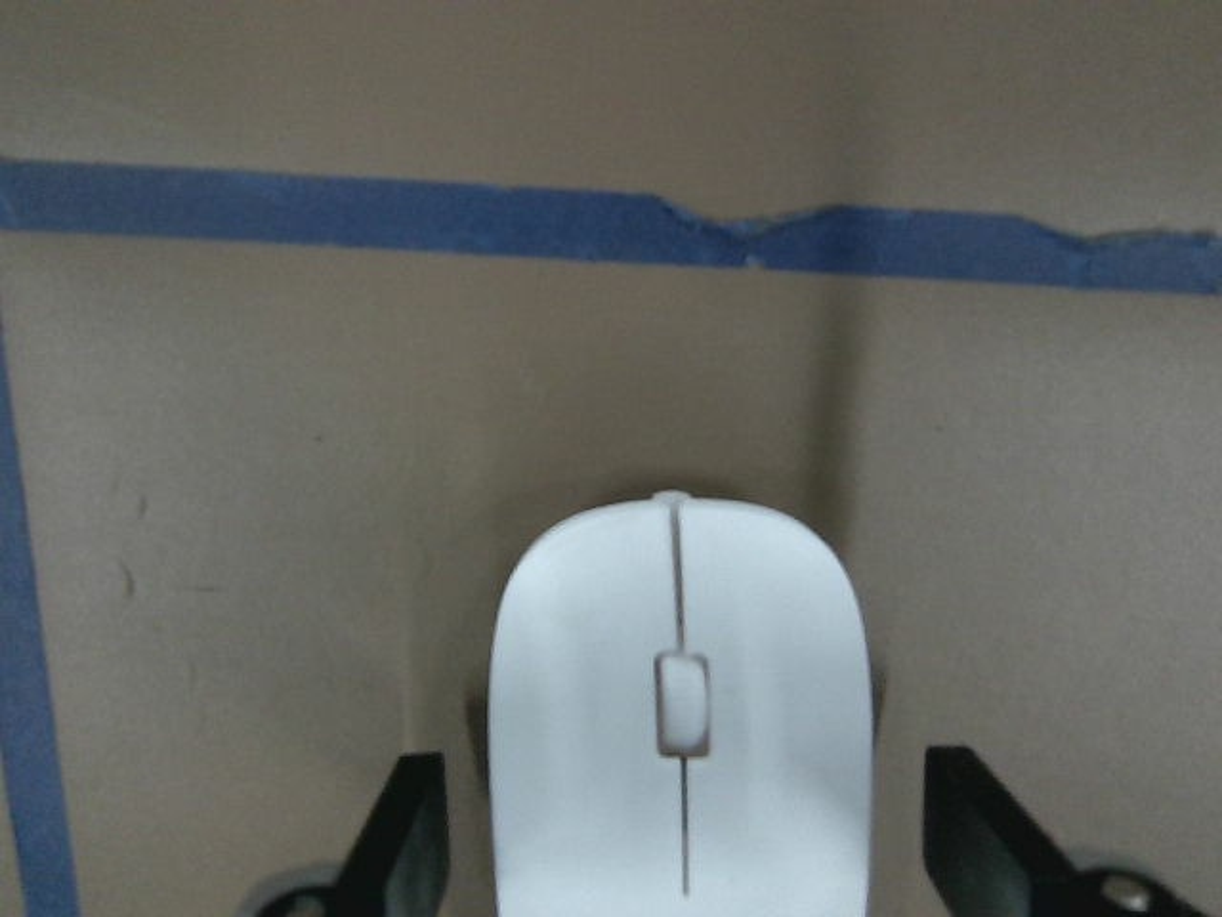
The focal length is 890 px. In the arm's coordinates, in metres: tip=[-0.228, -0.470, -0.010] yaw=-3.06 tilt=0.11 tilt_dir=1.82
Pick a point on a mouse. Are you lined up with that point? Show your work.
Mouse: pixel (680, 730)
Where the gripper would land: (680, 778)
Error right in the image: about -0.003 m
Error up in the image: about 0.025 m
Image right, in the arm's axes = (cos(yaw), sin(yaw)) = (cos(-3.06), sin(-3.06)) = (-0.997, -0.082)
Image up, in the arm's axes = (-sin(yaw), cos(yaw)) = (0.082, -0.997)
Move = error right * image right + error up * image up = -0.003 * (-0.997, -0.082) + 0.025 * (0.082, -0.997) = (0.005, -0.025) m
New position = tip + move = (-0.228, -0.470) + (0.005, -0.025) = (-0.223, -0.495) m
Distance to move = sqrt(0.005^2 + (-0.025)^2) = 0.025 m
Lined up (within 0.02 m)? 0.025 >= 0.02, so no
